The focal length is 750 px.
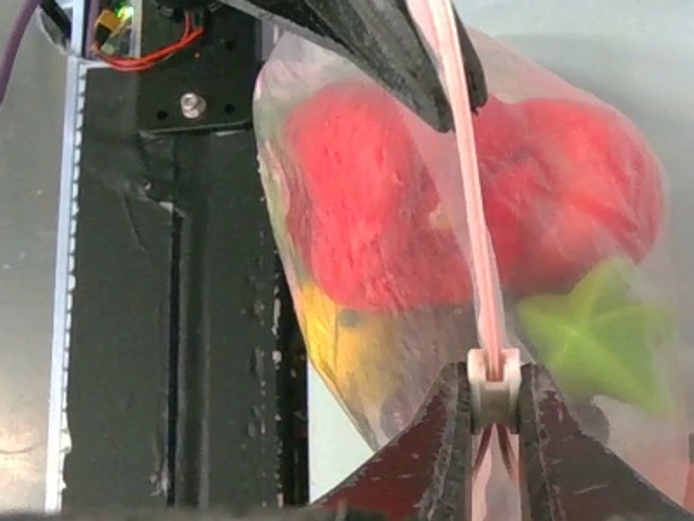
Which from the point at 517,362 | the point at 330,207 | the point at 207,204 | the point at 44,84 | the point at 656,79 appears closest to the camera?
the point at 517,362

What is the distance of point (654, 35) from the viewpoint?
0.408 meters

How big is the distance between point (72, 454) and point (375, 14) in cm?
36.5

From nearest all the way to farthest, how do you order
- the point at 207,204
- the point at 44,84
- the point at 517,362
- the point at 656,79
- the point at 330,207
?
the point at 517,362 → the point at 330,207 → the point at 656,79 → the point at 207,204 → the point at 44,84

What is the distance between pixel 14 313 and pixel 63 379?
0.049 m

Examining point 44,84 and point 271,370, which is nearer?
point 271,370

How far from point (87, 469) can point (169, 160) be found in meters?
0.176

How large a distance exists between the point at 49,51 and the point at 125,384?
21.3cm

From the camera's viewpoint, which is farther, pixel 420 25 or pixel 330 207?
pixel 330 207

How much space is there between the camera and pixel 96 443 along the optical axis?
1.412 ft

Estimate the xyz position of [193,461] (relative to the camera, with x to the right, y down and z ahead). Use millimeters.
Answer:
(-79, 107, 417)

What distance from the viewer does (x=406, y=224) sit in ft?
0.651

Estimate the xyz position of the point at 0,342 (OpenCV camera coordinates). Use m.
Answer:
(-0.188, 0.047, 0.460)

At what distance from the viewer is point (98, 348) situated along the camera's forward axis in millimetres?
444

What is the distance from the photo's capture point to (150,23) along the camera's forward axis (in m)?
0.482

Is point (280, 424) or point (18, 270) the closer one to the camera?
point (280, 424)

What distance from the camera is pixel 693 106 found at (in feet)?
1.289

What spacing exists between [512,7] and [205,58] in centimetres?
18.2

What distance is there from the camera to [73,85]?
0.491 metres

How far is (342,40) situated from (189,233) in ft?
1.011

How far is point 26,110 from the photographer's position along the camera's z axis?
0.494 meters

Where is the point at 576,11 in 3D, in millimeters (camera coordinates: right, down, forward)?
(134, -146, 424)

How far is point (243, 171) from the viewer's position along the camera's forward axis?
451mm
